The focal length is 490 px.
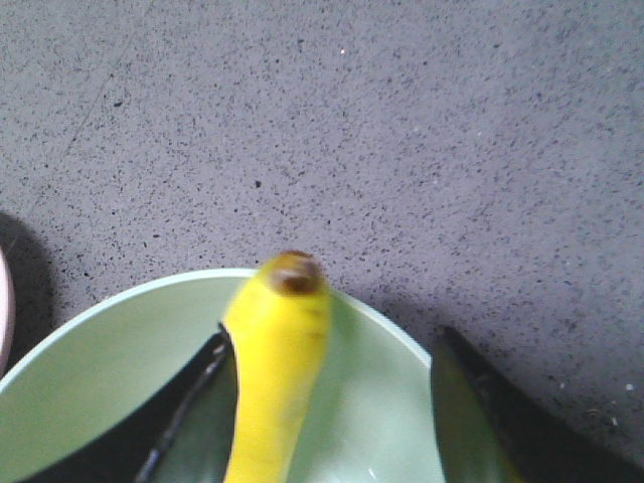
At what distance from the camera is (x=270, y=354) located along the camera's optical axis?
0.529 feet

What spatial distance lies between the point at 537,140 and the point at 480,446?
0.266 metres

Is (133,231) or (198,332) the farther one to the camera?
(133,231)

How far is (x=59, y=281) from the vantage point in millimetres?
300

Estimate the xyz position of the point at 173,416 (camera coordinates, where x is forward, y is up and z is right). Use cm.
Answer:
(7.9, -3.0, -2.4)

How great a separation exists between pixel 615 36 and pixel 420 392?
0.954 feet

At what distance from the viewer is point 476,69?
13.05 inches

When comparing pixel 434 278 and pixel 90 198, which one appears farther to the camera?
pixel 90 198

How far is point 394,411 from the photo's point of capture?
19.9 centimetres

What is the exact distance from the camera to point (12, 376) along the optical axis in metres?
0.183

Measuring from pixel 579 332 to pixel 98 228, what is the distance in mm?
284

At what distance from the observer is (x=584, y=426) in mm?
235

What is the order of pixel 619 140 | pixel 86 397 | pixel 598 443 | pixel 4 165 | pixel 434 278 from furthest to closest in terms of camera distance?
pixel 4 165 → pixel 619 140 → pixel 434 278 → pixel 598 443 → pixel 86 397

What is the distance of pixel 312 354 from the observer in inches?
6.66

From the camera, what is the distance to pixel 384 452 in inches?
8.36

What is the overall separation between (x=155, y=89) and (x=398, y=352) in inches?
11.01

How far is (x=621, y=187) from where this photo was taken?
0.284 m

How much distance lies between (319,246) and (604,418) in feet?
0.545

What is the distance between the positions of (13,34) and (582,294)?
457 mm

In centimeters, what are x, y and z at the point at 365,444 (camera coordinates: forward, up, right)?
(22.0, -9.5, 1.8)

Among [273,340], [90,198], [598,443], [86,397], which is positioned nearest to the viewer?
[273,340]

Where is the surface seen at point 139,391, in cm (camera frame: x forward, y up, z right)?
(22.1, -7.2, -8.3)

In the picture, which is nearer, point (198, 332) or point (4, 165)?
point (198, 332)
